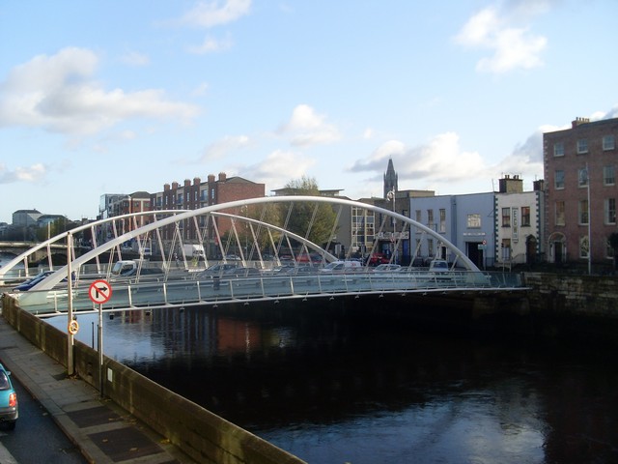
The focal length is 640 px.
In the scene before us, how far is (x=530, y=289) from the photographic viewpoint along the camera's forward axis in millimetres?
42594

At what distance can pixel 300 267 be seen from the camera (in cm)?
5250

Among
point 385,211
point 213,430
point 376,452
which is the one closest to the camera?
point 213,430

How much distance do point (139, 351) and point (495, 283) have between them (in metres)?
22.9

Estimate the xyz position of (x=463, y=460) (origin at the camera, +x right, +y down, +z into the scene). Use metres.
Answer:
(4.88, 7.19, 20.20)

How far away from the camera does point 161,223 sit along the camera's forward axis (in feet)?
117

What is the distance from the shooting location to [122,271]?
219ft

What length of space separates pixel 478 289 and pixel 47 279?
25298mm

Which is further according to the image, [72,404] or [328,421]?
[328,421]

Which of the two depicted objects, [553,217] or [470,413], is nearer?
[470,413]

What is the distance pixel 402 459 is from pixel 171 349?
21397mm

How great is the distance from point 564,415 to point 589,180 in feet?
107

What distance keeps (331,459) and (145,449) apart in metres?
9.14

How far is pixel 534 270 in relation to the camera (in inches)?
2060

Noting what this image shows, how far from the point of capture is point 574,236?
53750mm

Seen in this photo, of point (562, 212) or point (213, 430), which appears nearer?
point (213, 430)

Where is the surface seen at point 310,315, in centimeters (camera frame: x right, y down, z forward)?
(12, 708, 5438)

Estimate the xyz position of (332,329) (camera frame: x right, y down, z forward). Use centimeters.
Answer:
(173, 712, 4703)

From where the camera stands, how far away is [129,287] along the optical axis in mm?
28031

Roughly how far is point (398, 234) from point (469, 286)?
32.7 meters

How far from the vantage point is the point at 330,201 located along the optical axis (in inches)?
1693

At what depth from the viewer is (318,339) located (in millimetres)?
42406

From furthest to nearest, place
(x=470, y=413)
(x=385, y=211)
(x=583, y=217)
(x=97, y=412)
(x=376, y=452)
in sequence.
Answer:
(x=583, y=217)
(x=385, y=211)
(x=470, y=413)
(x=376, y=452)
(x=97, y=412)
